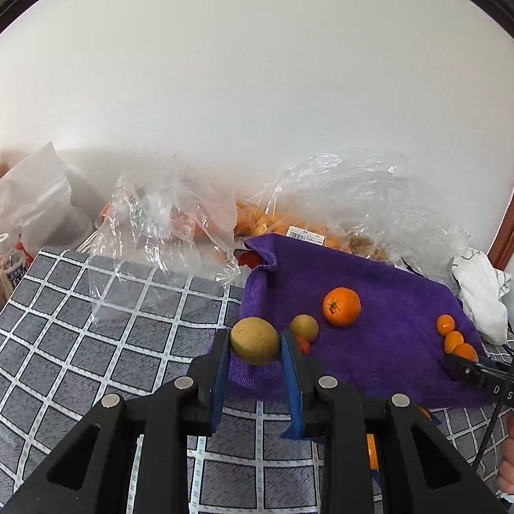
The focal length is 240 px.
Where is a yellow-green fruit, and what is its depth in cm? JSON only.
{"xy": [254, 339], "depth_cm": 11.1}
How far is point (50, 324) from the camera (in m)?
0.171
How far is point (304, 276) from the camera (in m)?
0.311
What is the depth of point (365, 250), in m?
0.371
